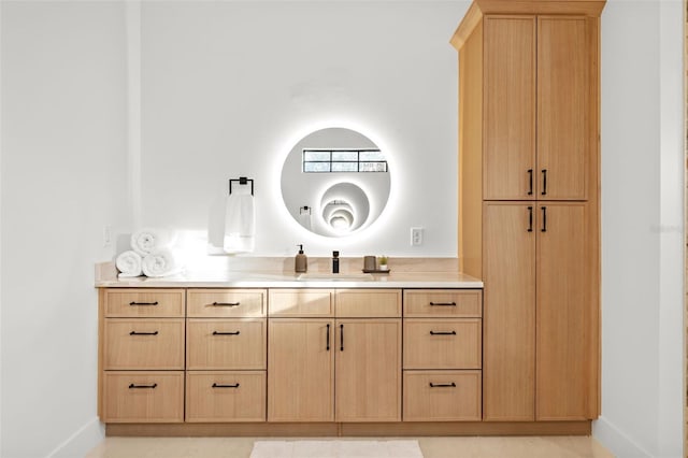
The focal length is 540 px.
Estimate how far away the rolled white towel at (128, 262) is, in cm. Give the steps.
Endpoints: (129, 250), (129, 277)
Real size ≈ 16.1 cm
Apparent size = 277 - 250 = 27 px
Depth = focal length * real size / apparent size = 540 * 16.1 / 27 = 322.0 cm
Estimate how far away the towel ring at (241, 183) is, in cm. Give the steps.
Endpoints: (228, 186), (254, 186)
Real size ≈ 17.2 cm
Apparent size = 254 - 228 = 26 px
Depth = focal length * real size / apparent size = 540 * 17.2 / 26 = 357.2 cm
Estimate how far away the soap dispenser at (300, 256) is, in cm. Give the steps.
Endpoints: (301, 244), (300, 273)
Real size ≈ 18.8 cm
Apparent size = sqrt((301 - 300)^2 + (273 - 244)^2) = 29 px
Depth = focal length * real size / apparent size = 540 * 18.8 / 29 = 350.1 cm
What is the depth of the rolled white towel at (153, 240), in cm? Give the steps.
Endpoints: (130, 245), (177, 235)
Real size ≈ 28.7 cm
Apparent size = sqrt((177 - 130)^2 + (245 - 235)^2) = 48 px
Depth = focal length * real size / apparent size = 540 * 28.7 / 48 = 322.9 cm
